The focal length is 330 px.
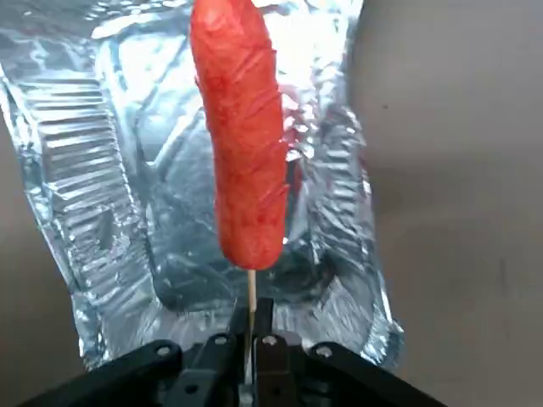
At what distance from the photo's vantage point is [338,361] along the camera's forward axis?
9.7 cm

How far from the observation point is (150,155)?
0.620 ft

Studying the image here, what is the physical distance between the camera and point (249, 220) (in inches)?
5.19

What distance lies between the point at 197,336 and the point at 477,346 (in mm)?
181

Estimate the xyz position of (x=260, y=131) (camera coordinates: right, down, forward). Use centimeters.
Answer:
(-0.4, -2.8, 11.9)

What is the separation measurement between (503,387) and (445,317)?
0.233 feet

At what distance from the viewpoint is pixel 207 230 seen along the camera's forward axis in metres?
0.195

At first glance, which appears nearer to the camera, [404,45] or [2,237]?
[404,45]

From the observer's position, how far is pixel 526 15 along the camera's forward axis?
169 mm

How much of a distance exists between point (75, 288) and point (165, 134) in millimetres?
99

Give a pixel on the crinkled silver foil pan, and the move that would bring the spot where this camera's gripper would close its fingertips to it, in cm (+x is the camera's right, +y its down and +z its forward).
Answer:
[126,212], offset (-7.9, -4.8, 4.0)

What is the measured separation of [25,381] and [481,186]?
318 mm

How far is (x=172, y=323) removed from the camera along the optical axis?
0.199 meters

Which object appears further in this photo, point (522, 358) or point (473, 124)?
point (522, 358)

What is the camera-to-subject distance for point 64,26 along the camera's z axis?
16.9 cm

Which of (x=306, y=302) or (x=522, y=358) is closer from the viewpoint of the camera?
(x=306, y=302)

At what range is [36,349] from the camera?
0.215m

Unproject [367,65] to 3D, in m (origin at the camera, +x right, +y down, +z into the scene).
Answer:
(0.051, -0.076, 0.174)

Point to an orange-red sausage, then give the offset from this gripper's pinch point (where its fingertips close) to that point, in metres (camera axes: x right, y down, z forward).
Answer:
(241, 136), offset (-0.003, -0.076, -0.040)
